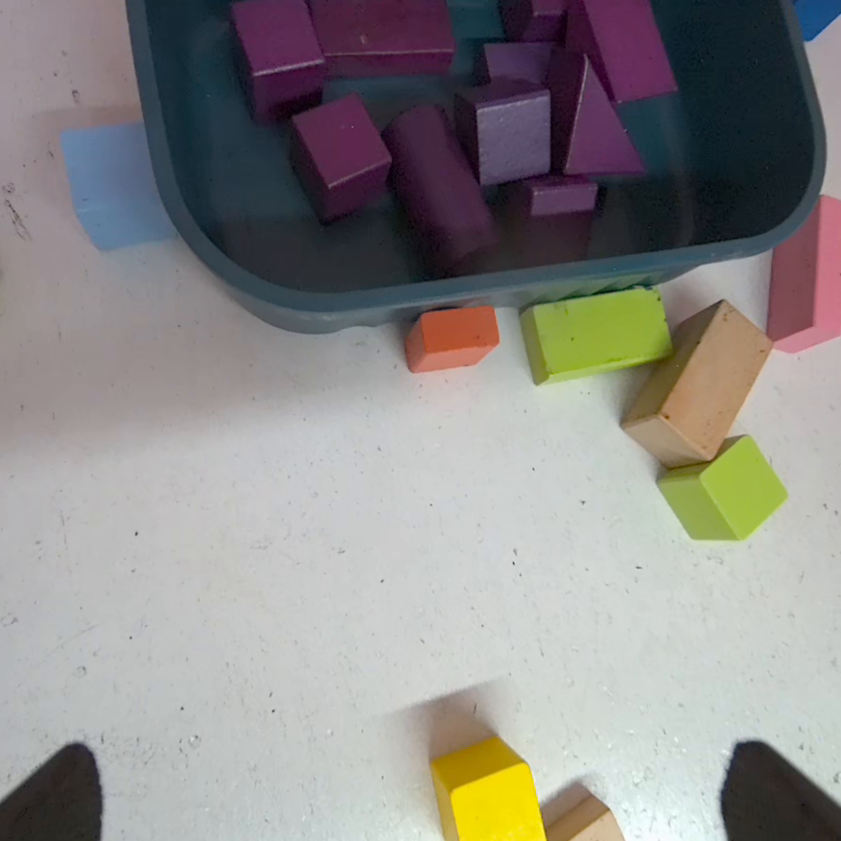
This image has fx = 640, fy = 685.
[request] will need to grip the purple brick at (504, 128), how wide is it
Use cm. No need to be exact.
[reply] 4 cm
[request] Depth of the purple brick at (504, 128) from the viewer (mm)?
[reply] 246 mm
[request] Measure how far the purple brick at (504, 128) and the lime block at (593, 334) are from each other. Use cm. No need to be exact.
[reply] 8 cm
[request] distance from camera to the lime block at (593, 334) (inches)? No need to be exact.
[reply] 10 in
